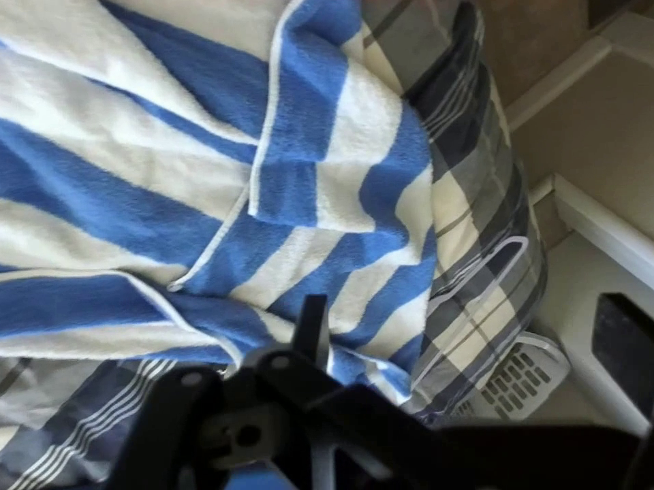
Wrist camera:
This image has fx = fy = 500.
(1) Under 40 centimetres from the camera, the spot at [490, 367]?
a. Yes
b. No
Solution: b. No
(2) Of the spot at [407, 307] and the spot at [391, 222], is the latter farther from the camera?
a. No
b. Yes
Solution: a. No
(3) Guess how far the spot at [41, 464] is from the lens.
a. 113.2 centimetres
b. 40.7 centimetres
c. 189.0 centimetres
d. 67.9 centimetres
Solution: d. 67.9 centimetres
